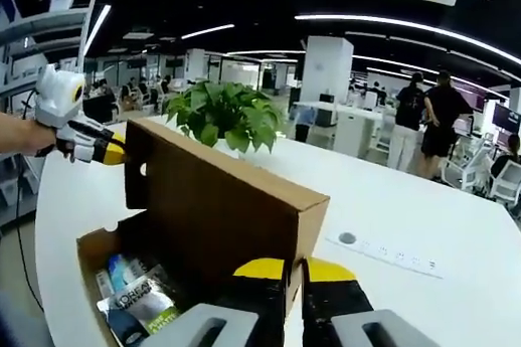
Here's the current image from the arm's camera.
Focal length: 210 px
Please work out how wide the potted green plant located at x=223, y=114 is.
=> about 0.161m
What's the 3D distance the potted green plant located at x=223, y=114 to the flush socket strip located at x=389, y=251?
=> about 0.545m
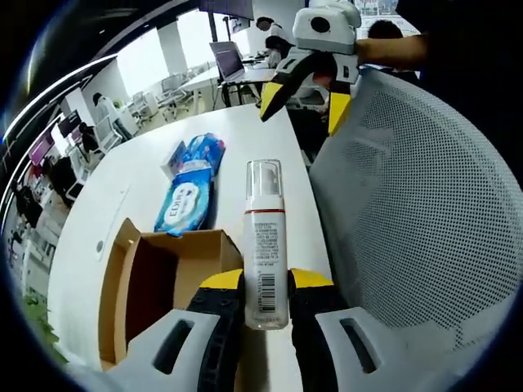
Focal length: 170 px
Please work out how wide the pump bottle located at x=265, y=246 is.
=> about 0.028m
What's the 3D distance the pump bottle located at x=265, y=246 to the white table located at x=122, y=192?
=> about 0.613m
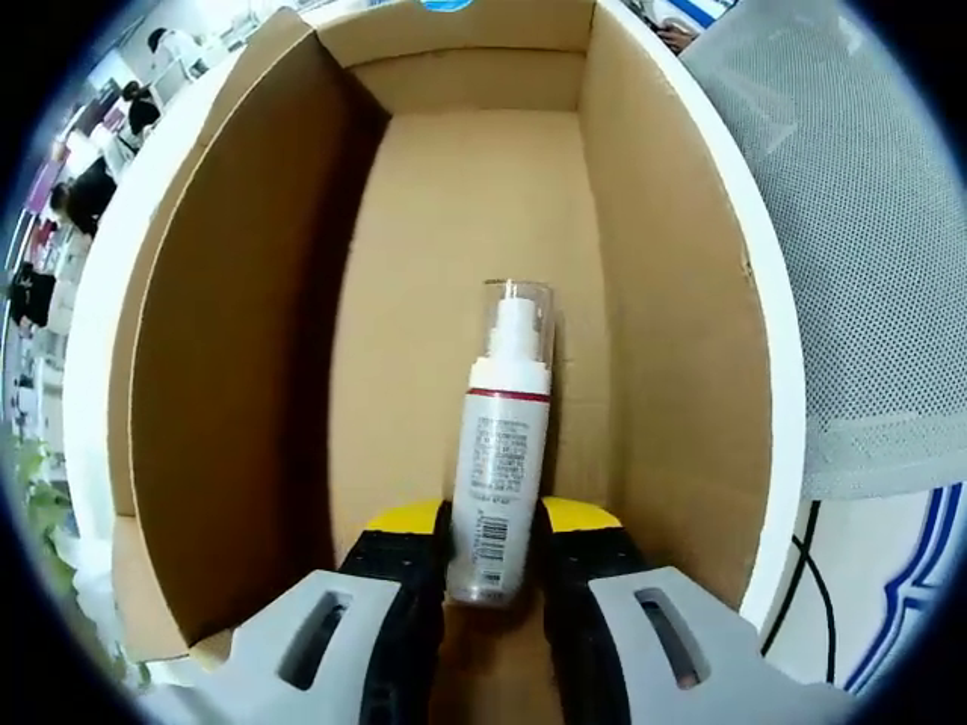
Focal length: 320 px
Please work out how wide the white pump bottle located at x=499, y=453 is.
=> about 0.029m
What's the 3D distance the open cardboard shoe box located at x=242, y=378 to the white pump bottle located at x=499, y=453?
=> about 0.100m
